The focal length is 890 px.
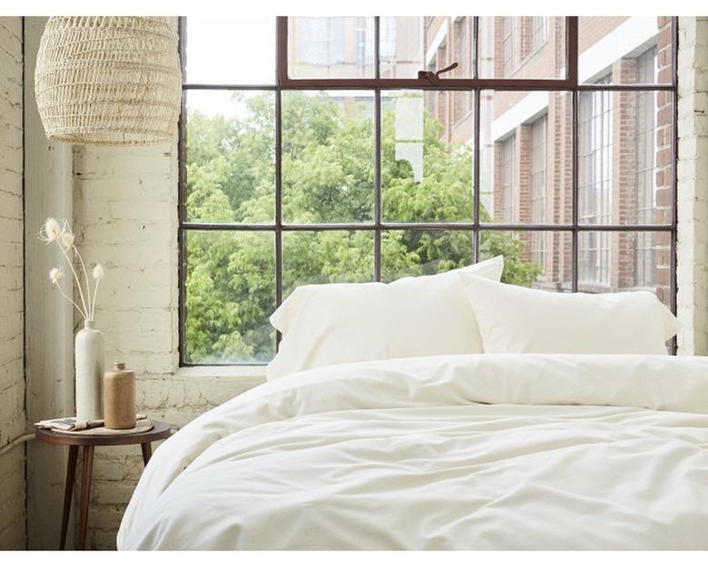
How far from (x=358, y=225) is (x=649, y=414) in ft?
5.72

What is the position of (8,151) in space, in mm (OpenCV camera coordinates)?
(-1215, -462, 3143)

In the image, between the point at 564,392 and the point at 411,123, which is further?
the point at 411,123

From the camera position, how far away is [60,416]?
11.1ft

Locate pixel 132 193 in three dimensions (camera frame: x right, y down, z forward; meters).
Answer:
(-0.89, -0.36, 3.57)

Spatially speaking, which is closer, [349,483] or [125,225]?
[349,483]

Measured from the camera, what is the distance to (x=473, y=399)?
2363 mm

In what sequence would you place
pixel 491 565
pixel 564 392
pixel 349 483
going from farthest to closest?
1. pixel 564 392
2. pixel 349 483
3. pixel 491 565

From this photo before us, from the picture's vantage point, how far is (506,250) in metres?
3.79

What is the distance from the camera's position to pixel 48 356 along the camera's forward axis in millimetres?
3354

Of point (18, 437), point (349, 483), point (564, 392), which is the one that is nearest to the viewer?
point (349, 483)

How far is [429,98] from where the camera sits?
3.77m

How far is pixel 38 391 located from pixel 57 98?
1.23 metres

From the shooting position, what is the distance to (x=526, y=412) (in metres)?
2.29

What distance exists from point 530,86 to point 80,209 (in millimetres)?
1926

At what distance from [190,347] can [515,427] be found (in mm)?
1930

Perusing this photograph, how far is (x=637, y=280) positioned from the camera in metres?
3.80

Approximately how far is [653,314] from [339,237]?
1.30 m

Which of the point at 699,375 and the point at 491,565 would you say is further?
the point at 699,375

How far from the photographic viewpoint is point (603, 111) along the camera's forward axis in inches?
150

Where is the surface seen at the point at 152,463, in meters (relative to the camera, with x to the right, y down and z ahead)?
(-0.54, 0.48, 2.37)

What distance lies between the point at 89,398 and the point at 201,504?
5.23ft

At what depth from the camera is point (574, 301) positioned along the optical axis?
314cm
